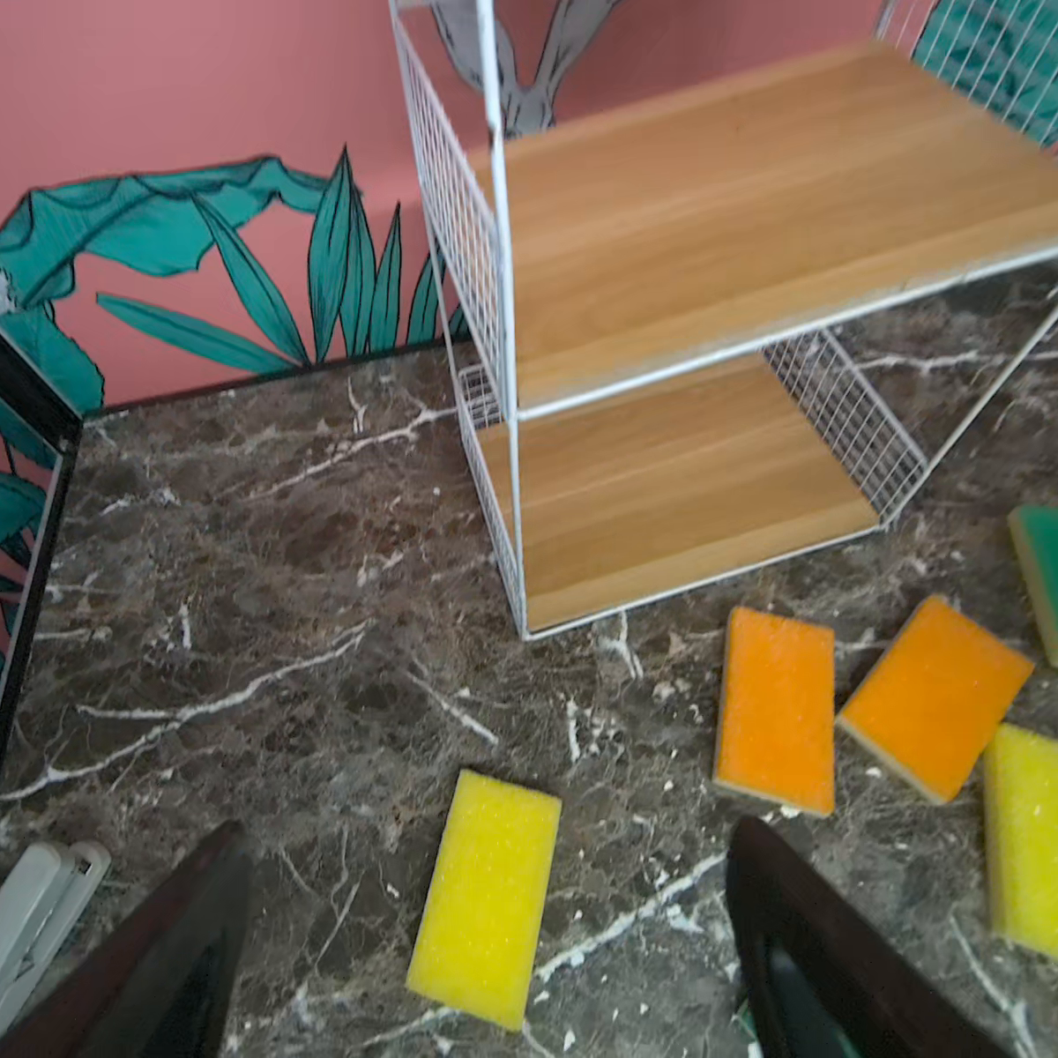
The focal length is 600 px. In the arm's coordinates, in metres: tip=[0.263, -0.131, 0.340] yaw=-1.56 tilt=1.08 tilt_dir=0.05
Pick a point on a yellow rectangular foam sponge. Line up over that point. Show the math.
Yellow rectangular foam sponge: at (474, 953)
Where the gripper would land: (516, 927)
Gap right in the picture: about -0.024 m
Gap up in the picture: about -0.012 m
Picture right, in the arm's axes = (cos(yaw), sin(yaw)) = (cos(-1.56), sin(-1.56)) = (0.011, -1.000)
Picture up, in the arm's axes = (-sin(yaw), cos(yaw)) = (1.000, 0.011)
Move = gap right * picture right + gap up * picture up = -0.024 * (0.011, -1.000) + (-0.012) * (1.000, 0.011) = (-0.012, 0.024) m
Target = tip + move = (0.263, -0.131) + (-0.012, 0.024) = (0.251, -0.107) m
Length of the move = sqrt((-0.012)^2 + 0.024^2) = 0.027 m
Lined up before moving (within 0.02 m)? 0.027 >= 0.02, so no
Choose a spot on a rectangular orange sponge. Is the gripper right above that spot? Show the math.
Rectangular orange sponge: at (774, 762)
Where the gripper would land: (516, 927)
Gap right in the picture: about 0.171 m
Gap up in the picture: about 0.081 m
Picture right, in the arm's axes = (cos(yaw), sin(yaw)) = (cos(-1.56), sin(-1.56)) = (0.011, -1.000)
Picture up, in the arm's axes = (-sin(yaw), cos(yaw)) = (1.000, 0.011)
Move = gap right * picture right + gap up * picture up = 0.171 * (0.011, -1.000) + 0.081 * (1.000, 0.011) = (0.083, -0.170) m
Target = tip + move = (0.263, -0.131) + (0.083, -0.170) = (0.346, -0.301) m
Length of the move = sqrt(0.083^2 + (-0.170)^2) = 0.189 m
Lined up (within 0.02 m)? 0.189 >= 0.02, so no
